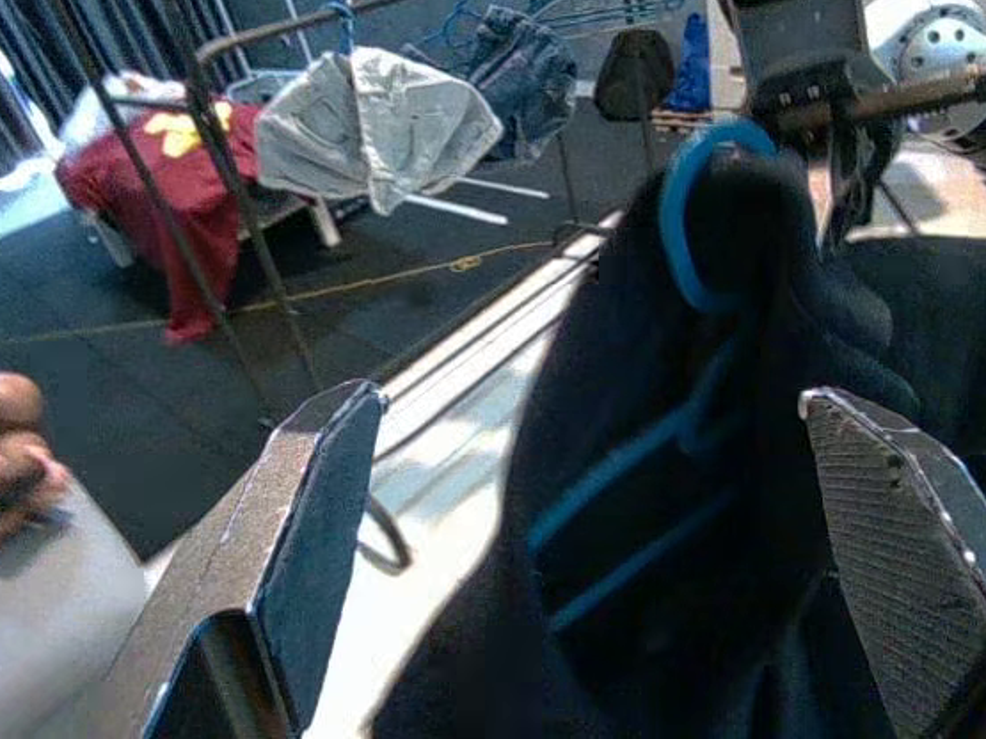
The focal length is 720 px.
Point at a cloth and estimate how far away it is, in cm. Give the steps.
Location: (377, 125)
Endpoints: (269, 105), (482, 155)
Size in the image = √((482 - 269)² + (155 - 105)²) = 219 px
True size ≈ 33.2 cm
Distance = focal length · true size / size in the image = 720 · 33.2 / 219 = 109.2 cm
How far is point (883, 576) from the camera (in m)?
0.08
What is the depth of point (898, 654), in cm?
8.0
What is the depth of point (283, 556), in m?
0.07
